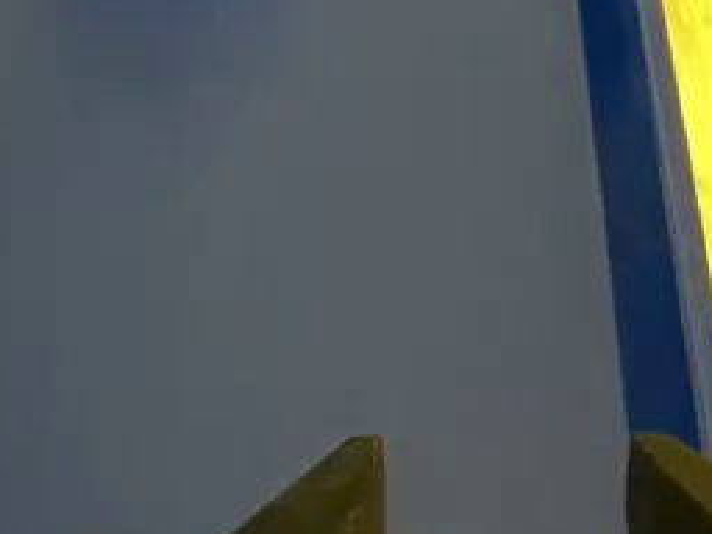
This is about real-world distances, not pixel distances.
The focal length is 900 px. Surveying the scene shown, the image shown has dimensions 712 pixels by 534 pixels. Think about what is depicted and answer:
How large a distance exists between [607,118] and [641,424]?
0.339 feet

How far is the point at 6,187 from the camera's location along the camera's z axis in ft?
0.87

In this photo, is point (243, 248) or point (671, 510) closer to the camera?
point (671, 510)

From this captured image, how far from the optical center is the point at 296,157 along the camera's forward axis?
0.28m

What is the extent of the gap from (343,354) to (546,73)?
124 mm

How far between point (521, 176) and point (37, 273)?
0.14 metres

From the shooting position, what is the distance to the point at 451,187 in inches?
10.66

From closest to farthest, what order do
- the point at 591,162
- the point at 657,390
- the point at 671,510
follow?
1. the point at 671,510
2. the point at 657,390
3. the point at 591,162

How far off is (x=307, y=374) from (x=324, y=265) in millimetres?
34

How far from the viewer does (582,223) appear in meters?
0.27

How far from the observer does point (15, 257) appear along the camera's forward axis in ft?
0.83

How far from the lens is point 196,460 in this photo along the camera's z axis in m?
0.22

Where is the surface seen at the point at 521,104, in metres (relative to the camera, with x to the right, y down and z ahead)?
(0.053, -0.052, 0.290)

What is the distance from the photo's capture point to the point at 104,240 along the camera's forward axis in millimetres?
257

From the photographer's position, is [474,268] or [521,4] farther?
[521,4]

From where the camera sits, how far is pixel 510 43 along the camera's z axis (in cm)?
30.4

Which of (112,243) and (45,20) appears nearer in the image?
(112,243)

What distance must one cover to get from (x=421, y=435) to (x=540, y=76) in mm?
134

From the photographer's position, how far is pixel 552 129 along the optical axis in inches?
11.20

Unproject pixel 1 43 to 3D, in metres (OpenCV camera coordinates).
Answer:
(-0.111, -0.070, 0.295)

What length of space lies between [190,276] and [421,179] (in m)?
0.07

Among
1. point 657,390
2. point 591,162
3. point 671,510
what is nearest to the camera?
point 671,510

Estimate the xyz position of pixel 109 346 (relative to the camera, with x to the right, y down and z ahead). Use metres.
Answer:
(-0.064, 0.021, 0.239)
